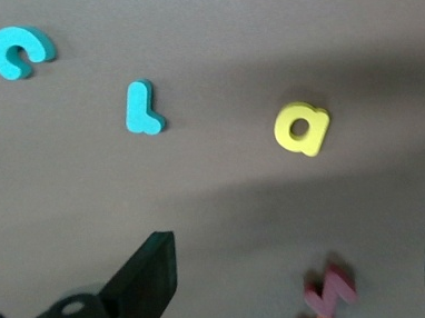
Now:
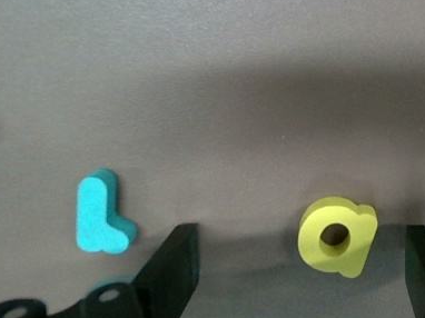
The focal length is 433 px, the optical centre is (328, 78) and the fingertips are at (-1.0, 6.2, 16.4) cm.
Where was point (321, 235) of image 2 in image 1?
[290, 126]
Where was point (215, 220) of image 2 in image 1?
[218, 117]
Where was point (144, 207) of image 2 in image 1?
[170, 106]
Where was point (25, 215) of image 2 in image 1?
[90, 107]
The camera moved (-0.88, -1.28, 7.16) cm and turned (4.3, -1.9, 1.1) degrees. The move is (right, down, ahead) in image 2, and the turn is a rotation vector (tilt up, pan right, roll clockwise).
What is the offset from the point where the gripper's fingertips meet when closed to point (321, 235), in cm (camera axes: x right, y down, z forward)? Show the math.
Match in image 1: (290, 126)
Lens distortion: small
Without the rotation = (290, 126) rotated by (-4.3, 1.9, -1.1) degrees = (305, 160)
Disparity in y = 160 - 235 = -75 px
Pixels from centre = 160 - 78 = 82 px
Depth = (focal length · move down - pixels from centre · move ahead) / disparity = (433 · (-1.28) - 82 · 7.16) / (-75) = (-554.24 - 587.12) / (-75) = -1141.36 / (-75) = 15.2 cm
Right of the camera = (x - centre x) · depth / focal length = (321 - 328) · 15.2 / 433 = -0.2 cm
Down from the camera = (y - centre y) · depth / focal length = (235 - 78) · 15.2 / 433 = 5.5 cm
From the fingertips = (right, down, depth) - fingertips = (-0.2, 5.5, 15.2) - (-1.0, 6.2, 16.4) = (0.8, -0.7, -1.2) cm
Between the fingers? yes
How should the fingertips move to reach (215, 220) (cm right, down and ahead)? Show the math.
Match in image 1: (218, 117)
Lens distortion: small
Without the rotation = (218, 117) rotated by (-4.3, 1.9, -1.1) degrees = (233, 152)
Disparity in y = 152 - 220 = -68 px
Pixels from centre = 152 - 78 = 74 px
Depth = (focal length · move down - pixels from centre · move ahead) / disparity = (433 · (-1.28) - 74 · 7.16) / (-68) = (-554.24 - 529.84) / (-68) = -1084.08 / (-68) = 15.9 cm
Right of the camera = (x - centre x) · depth / focal length = (215 - 328) · 15.9 / 433 = -4.1 cm
Down from the camera = (y - centre y) · depth / focal length = (220 - 78) · 15.9 / 433 = 5.2 cm
From the fingertips = (right, down, depth) - fingertips = (-4.1, 5.2, 15.9) - (-1.0, 6.2, 16.4) = (-3.1, -1.0, -0.5) cm
Between the fingers? maybe
